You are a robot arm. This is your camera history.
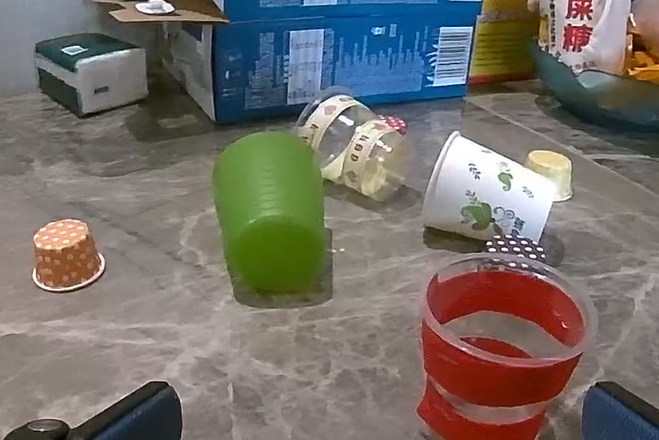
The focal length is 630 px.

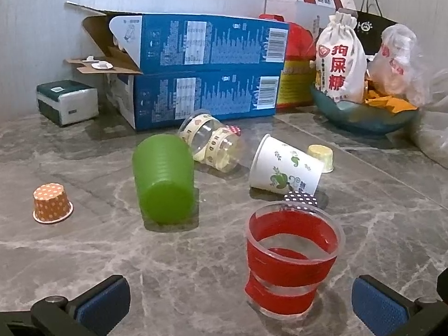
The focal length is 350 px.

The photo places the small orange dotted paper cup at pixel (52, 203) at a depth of 33.2 centimetres.
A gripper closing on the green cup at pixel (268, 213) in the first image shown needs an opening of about 6.1 centimetres.
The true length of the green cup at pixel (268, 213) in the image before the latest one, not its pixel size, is 10.6 centimetres.
